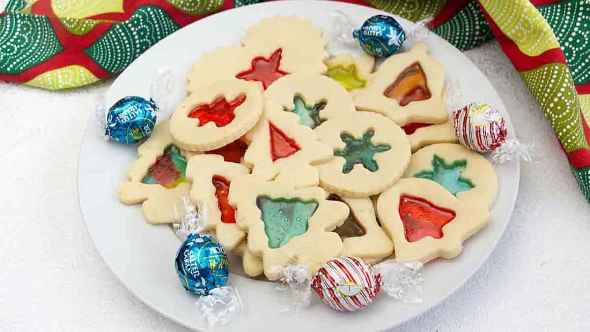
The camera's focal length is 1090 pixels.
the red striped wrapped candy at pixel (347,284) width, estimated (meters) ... 0.03
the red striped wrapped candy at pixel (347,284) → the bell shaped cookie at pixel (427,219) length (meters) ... 0.06
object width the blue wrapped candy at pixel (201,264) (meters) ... 0.03
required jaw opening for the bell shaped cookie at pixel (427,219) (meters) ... 0.05
